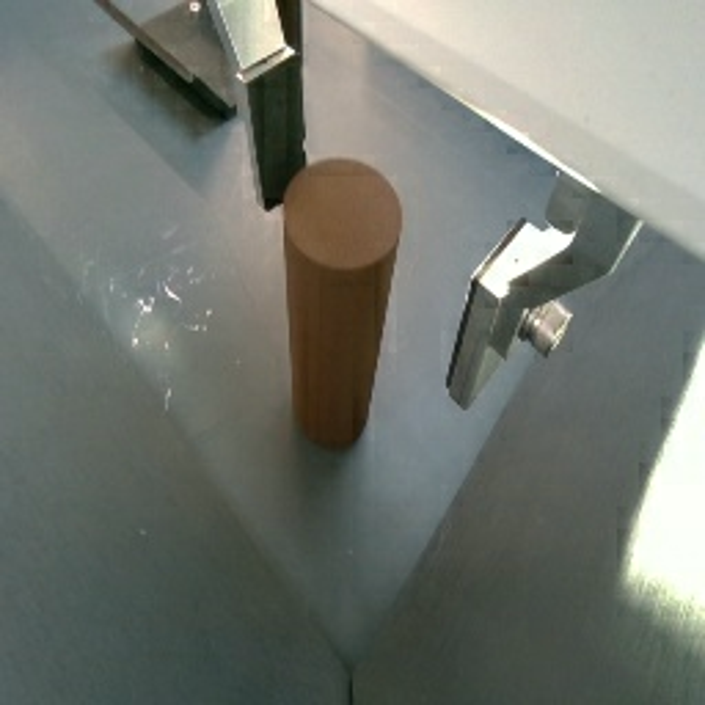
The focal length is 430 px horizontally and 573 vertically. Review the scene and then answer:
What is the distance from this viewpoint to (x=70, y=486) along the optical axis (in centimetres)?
15.0

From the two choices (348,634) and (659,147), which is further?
(348,634)

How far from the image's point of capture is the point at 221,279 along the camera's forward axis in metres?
0.26

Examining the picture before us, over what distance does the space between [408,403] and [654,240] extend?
0.548 feet

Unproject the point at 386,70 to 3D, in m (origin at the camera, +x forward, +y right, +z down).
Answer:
(0.362, 0.036, -0.179)

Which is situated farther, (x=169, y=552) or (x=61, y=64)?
(x=61, y=64)

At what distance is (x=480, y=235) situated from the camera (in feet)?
0.93

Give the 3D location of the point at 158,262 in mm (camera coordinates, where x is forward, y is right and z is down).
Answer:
(258, -112, -40)

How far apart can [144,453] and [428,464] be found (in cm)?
13.1

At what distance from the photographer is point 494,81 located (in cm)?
7.3

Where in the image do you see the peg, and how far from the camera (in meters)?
(337, 304), 0.143 meters

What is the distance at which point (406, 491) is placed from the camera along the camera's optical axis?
209 mm

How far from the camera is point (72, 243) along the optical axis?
26.1cm

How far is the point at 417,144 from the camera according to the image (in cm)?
32.1

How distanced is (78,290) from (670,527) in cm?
30.4

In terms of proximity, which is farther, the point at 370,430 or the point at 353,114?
the point at 353,114

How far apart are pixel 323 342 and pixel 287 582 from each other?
86 mm

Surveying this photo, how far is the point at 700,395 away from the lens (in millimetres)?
196
